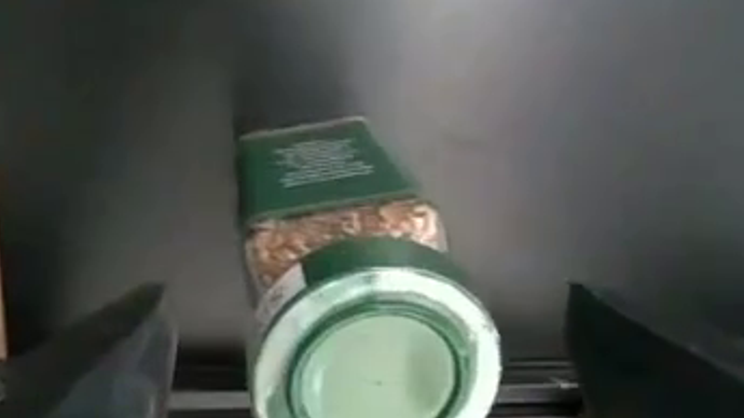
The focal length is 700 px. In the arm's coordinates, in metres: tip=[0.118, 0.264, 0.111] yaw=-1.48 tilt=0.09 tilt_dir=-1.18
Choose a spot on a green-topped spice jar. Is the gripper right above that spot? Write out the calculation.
Green-topped spice jar: at (356, 330)
Where the gripper would land: (371, 290)
Error right in the picture: about -0.003 m
Error up in the picture: about -0.008 m
Picture right, in the arm's axes = (cos(yaw), sin(yaw)) = (cos(-1.48), sin(-1.48)) = (0.091, -0.996)
Picture up, in the arm's axes = (-sin(yaw), cos(yaw)) = (0.996, 0.091)
Move = error right * picture right + error up * picture up = -0.003 * (0.091, -0.996) + (-0.008) * (0.996, 0.091) = (-0.008, 0.002) m
Goal = tip + move = (0.118, 0.264) + (-0.008, 0.002) = (0.110, 0.266) m
Length of the move = sqrt((-0.008)^2 + 0.002^2) = 0.008 m
Lined up (within 0.02 m)? 0.008 < 0.02, so yes
